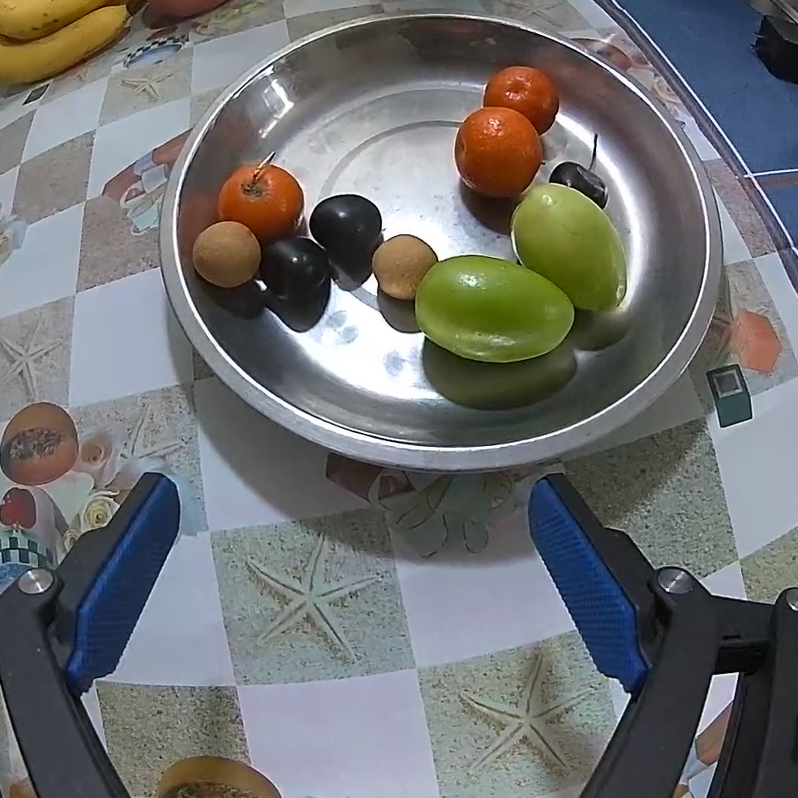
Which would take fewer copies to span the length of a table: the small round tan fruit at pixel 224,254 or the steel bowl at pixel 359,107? the steel bowl
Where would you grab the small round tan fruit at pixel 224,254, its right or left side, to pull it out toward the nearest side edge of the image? left
